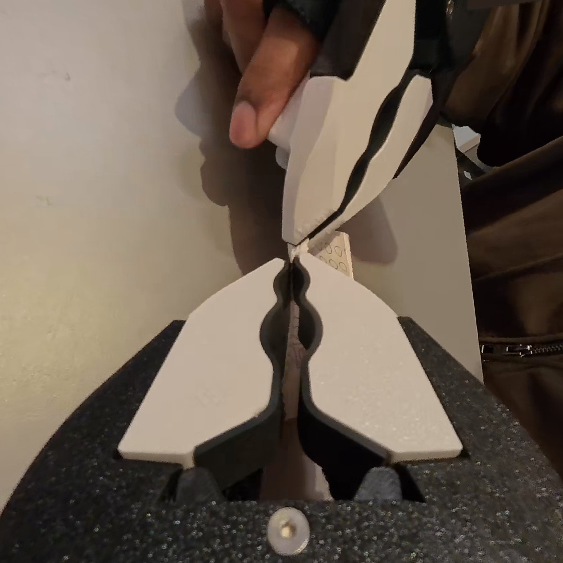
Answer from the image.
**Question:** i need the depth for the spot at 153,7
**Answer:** 180 mm from the camera.

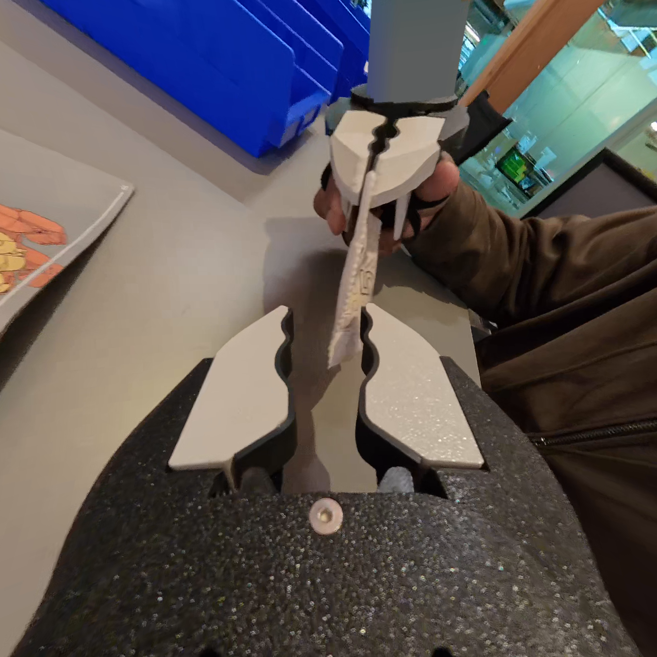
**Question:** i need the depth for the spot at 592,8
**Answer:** 1062 mm from the camera.

